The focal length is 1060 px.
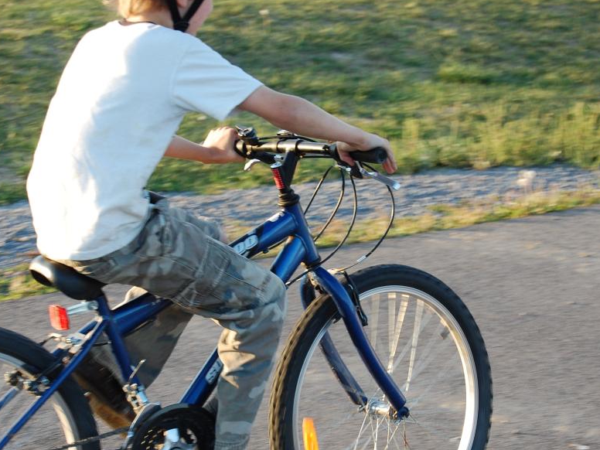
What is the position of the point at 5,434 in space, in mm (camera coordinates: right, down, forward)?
(-807, 572, 2875)

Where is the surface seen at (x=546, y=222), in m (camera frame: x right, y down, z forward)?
(1.52, -0.02, 6.52)

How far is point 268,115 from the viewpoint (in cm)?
288

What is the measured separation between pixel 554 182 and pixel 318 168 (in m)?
1.65

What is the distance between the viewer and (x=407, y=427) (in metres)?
3.93

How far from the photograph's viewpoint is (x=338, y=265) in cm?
583

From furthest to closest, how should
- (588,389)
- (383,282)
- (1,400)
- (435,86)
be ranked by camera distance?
1. (435,86)
2. (588,389)
3. (383,282)
4. (1,400)

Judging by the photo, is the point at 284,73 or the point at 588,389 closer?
the point at 588,389

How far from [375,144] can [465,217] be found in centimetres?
360

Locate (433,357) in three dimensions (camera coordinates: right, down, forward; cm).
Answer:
(47, 46, 370)

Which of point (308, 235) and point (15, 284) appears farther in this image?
point (15, 284)

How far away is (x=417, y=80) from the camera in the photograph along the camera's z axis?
32.9 ft

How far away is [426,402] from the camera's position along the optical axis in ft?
13.7

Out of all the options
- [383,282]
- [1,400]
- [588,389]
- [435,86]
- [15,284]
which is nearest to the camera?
[1,400]

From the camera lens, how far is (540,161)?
25.6ft

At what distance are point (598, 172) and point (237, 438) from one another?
16.7ft

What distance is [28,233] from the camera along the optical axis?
631 centimetres

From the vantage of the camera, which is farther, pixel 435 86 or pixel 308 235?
pixel 435 86

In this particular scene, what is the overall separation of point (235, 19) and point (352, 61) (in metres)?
1.67

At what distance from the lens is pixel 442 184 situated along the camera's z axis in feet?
23.9

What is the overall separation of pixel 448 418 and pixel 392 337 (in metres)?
0.62

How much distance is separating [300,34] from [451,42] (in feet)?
5.20

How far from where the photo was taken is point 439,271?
5701 millimetres
